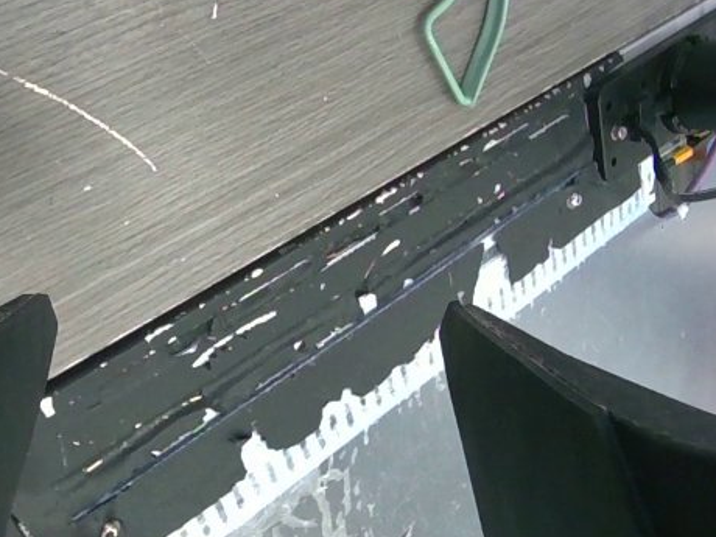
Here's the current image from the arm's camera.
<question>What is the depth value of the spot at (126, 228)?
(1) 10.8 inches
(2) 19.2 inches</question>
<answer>1</answer>
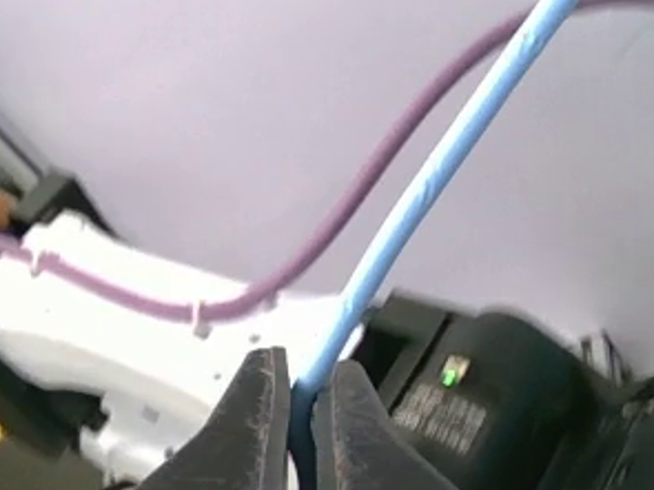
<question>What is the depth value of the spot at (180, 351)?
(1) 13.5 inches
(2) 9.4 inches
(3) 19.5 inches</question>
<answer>1</answer>
